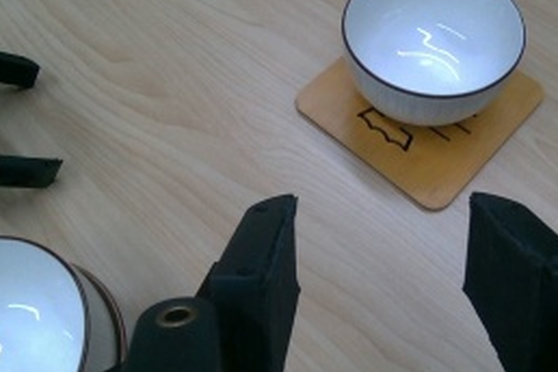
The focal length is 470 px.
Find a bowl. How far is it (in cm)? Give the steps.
Location: (433, 24)
Opposite edges: (344, 44), (524, 44)
Span in the image = 524 - 344 = 180 px
Physical span ≈ 11.2 cm
Depth = focal length × physical span / span in the image = 470 × 11.2 / 180 = 29.2 cm
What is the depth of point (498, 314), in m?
0.09
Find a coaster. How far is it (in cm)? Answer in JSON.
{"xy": [431, 158], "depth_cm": 33.2}
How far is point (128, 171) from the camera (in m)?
0.33
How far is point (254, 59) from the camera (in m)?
0.38
